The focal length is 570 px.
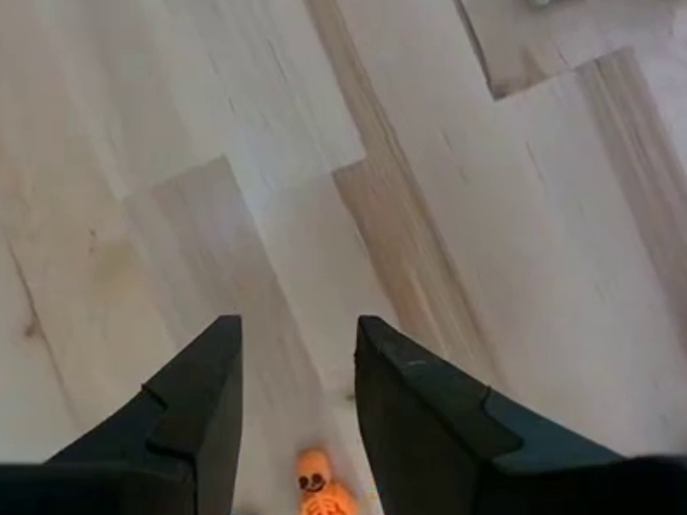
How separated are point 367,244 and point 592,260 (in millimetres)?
71

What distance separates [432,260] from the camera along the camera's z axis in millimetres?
193

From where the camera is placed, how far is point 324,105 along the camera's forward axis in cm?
18.9

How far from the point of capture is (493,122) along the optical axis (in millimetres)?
190

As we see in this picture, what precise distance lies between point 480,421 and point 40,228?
0.580 feet

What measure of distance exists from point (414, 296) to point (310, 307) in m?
0.035

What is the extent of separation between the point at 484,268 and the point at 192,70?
11.8cm

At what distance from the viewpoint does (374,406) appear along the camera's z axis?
3.71 inches

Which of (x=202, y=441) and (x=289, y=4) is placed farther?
(x=289, y=4)

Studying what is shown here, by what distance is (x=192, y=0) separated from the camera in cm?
18.7

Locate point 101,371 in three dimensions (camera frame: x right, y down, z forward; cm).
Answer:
(-8.7, 4.1, 19.4)

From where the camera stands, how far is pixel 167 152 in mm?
190

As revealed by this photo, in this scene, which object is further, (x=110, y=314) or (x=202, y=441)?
(x=110, y=314)

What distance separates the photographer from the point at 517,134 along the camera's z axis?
19.0 centimetres

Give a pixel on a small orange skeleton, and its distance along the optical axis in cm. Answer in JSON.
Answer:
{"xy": [322, 496], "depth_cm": 18.8}

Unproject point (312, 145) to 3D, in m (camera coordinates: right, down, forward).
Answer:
(-0.011, -0.038, 0.190)

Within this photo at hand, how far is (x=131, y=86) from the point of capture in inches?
7.42

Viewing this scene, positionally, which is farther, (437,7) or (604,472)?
(437,7)
